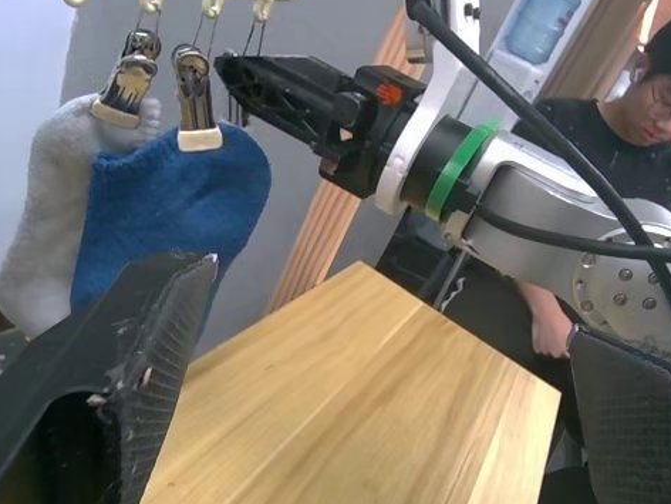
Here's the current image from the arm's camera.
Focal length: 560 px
Operator: How big is the depth gap between the seated person @ <646, 121> and the spot at <354, 168>? Give it in cm. Just the number.
Robot: 64.0
Operator: Depth of the spot at <498, 178> from the viewer? Give it in cm. Just the number.
Robot: 25.7
Operator: How far are the seated person @ <646, 121> and the spot at <385, 50> from each other? Give it in cm. Just the number.
Robot: 64.3
Operator: the depth at the spot at <256, 389>? Give it in cm. Just the number.
Robot: 44.0
